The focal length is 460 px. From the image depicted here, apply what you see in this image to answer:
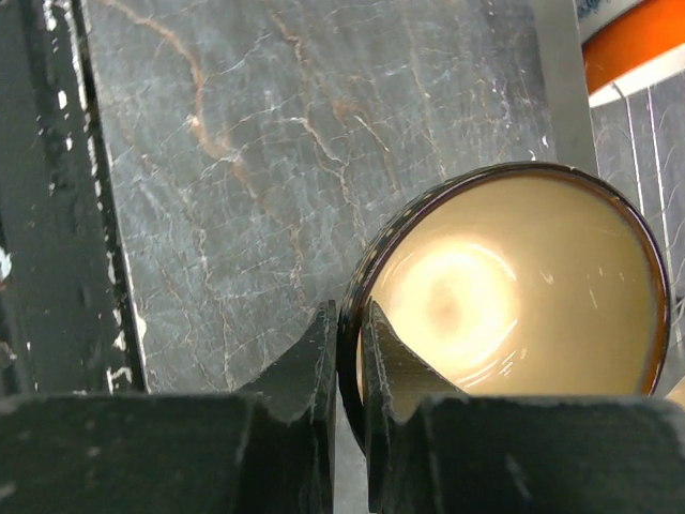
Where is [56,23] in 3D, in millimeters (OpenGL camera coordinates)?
(-129, 105, -211)

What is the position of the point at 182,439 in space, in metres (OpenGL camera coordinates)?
(-0.011, -0.013, -0.033)

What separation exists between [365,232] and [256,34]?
0.439ft

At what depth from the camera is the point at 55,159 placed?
213 millimetres

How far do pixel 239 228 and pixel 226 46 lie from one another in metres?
0.099

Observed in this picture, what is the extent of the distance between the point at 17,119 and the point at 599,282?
0.246m

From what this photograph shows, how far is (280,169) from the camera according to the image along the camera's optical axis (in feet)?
0.891

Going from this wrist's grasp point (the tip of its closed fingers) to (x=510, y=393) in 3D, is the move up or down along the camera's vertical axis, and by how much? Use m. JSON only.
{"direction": "down", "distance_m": 0.037}

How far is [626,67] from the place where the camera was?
301mm

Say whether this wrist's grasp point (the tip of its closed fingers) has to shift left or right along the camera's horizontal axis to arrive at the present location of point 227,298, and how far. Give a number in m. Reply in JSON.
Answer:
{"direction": "left", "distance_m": 0.066}

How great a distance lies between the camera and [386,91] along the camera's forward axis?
311 mm

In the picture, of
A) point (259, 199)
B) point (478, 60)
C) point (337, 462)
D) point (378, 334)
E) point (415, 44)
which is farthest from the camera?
point (478, 60)

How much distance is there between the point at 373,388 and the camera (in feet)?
0.269

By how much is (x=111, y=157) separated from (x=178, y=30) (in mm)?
75

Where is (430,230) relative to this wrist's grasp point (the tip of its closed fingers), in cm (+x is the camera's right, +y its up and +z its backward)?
(2.9, 2.7, -1.8)

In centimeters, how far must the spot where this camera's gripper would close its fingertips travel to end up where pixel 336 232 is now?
14.7

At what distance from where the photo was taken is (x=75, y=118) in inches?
8.51

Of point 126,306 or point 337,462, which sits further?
point 126,306

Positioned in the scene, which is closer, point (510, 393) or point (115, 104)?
point (510, 393)

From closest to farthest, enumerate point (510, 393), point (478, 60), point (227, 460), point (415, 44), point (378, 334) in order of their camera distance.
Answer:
point (227, 460), point (378, 334), point (510, 393), point (415, 44), point (478, 60)

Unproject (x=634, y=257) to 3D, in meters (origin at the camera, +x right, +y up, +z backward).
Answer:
(0.096, 0.000, -0.149)

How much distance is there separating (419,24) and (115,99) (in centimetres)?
21.1

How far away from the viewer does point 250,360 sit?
265 mm

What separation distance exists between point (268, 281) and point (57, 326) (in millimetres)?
105

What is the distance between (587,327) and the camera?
0.168m

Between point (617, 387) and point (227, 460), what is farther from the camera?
point (617, 387)

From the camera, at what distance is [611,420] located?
3.2 cm
